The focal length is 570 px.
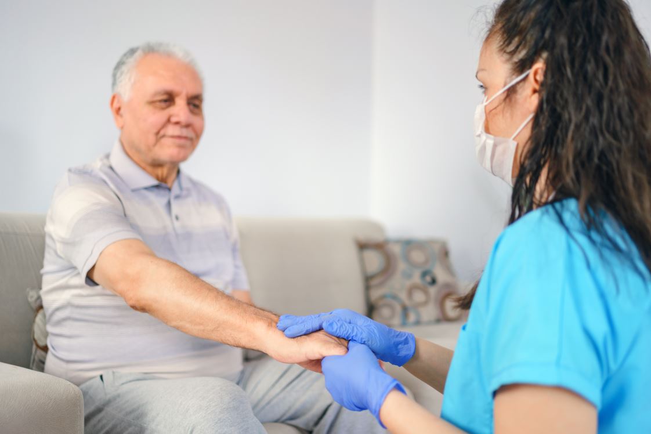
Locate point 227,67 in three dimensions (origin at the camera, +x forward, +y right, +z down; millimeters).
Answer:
(2434, -423, -642)

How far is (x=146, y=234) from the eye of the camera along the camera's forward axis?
1.45m

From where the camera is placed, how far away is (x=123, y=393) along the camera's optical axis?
3.93 feet

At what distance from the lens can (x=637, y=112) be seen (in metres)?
0.74

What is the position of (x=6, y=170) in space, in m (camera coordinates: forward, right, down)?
(1.84, -1.03, -0.15)

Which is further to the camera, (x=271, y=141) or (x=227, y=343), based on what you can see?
(x=271, y=141)

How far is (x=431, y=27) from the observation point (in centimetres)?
278

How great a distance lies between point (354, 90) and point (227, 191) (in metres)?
0.99

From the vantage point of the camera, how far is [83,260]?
3.97ft

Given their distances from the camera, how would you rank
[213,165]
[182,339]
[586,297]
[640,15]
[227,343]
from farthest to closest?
[213,165] → [640,15] → [182,339] → [227,343] → [586,297]

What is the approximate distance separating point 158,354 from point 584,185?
104 cm

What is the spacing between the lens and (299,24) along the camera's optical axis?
9.00 ft

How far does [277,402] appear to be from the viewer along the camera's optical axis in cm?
142

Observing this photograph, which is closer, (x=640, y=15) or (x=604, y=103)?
(x=604, y=103)

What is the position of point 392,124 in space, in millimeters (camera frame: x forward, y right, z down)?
(3016, 357, -493)

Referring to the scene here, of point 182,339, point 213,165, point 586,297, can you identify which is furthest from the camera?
point 213,165

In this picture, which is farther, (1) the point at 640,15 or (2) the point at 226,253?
(1) the point at 640,15

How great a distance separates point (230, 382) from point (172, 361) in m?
0.29

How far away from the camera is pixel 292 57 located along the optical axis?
8.90 feet

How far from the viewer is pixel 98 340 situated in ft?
4.38

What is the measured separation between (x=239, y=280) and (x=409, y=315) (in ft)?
2.78

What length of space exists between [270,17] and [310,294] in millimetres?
1308

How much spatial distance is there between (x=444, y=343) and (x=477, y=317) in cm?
119
